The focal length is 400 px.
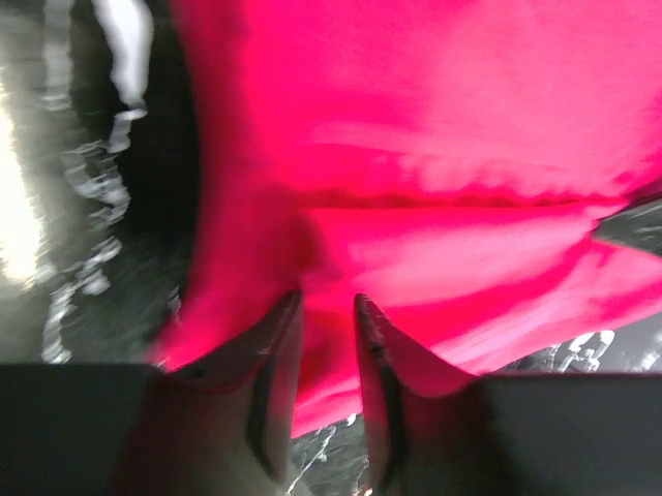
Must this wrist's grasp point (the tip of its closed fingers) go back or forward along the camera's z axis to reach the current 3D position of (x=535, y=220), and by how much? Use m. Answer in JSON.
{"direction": "forward", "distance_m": 0.042}

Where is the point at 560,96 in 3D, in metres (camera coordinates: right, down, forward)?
(0.095, -0.065, 0.167)

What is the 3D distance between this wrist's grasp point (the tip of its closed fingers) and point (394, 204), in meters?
0.047

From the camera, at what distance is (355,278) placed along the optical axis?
157 mm

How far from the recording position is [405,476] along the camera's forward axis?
64mm

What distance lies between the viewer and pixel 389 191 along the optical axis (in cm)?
15.4

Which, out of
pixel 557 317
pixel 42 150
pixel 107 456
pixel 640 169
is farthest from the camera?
pixel 557 317

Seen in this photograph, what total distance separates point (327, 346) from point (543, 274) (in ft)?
0.437

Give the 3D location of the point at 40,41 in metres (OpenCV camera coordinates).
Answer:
(-0.065, -0.047, 0.089)

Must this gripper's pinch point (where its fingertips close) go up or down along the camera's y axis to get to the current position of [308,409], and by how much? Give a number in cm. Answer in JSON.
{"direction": "down", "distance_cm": 5.0}

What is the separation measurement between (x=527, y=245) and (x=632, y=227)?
7.4 cm

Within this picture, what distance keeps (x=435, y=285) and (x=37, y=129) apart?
0.509 ft

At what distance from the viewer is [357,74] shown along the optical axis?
4.86 inches

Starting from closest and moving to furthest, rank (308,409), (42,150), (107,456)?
(107,456)
(42,150)
(308,409)

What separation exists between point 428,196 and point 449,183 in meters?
0.011

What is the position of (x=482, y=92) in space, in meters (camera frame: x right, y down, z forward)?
(0.056, -0.059, 0.149)

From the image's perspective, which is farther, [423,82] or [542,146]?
[542,146]

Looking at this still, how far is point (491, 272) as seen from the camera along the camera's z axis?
0.655ft

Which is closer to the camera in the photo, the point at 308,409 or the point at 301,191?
the point at 301,191

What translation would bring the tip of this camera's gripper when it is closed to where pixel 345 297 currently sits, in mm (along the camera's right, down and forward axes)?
(7, -1, 12)

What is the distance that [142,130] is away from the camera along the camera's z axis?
0.108m

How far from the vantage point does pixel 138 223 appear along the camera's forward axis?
0.120 metres

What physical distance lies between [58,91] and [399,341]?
0.334 ft

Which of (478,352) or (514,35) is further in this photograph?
(478,352)

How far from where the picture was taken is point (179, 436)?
0.143 ft

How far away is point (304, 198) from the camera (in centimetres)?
13.8

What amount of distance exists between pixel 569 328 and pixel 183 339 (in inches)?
9.60
